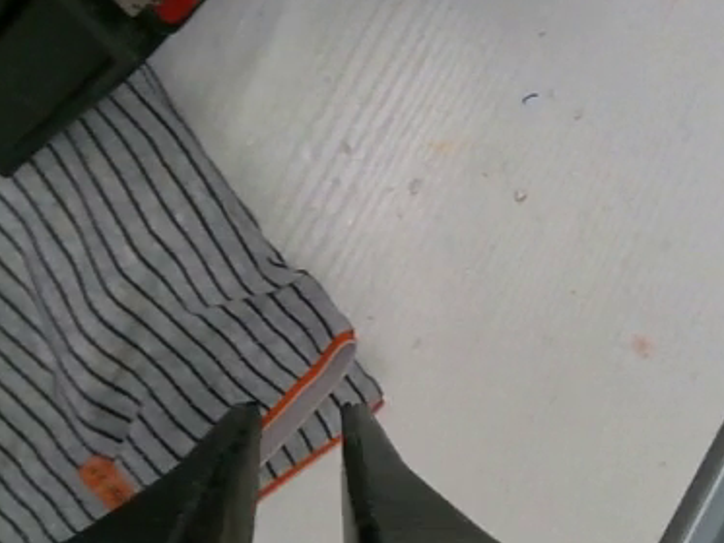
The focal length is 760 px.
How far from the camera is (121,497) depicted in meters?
0.221

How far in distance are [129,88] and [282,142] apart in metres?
0.046

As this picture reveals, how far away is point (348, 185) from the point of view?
0.231 meters

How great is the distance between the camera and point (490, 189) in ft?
0.797

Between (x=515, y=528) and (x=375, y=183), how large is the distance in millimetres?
132

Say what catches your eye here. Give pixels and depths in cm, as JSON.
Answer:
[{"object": "orange-trimmed hem", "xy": [329, 371], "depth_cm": 22.7}, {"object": "grey striped underwear", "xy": [61, 303], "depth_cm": 20.8}]

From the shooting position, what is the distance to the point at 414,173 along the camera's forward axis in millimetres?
236

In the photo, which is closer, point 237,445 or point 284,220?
point 237,445

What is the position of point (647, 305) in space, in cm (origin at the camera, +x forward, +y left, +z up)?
(26.4, -9.9, -1.2)

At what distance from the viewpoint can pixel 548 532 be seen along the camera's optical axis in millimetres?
269

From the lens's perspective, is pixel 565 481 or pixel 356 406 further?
pixel 565 481

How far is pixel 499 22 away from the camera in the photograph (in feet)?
0.771

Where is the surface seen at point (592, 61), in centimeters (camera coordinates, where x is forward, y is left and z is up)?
(24.5, -7.4, 6.7)

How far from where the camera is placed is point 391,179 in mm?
234

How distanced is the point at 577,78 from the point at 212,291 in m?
0.134

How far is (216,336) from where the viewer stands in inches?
8.51

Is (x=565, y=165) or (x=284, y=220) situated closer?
(x=284, y=220)
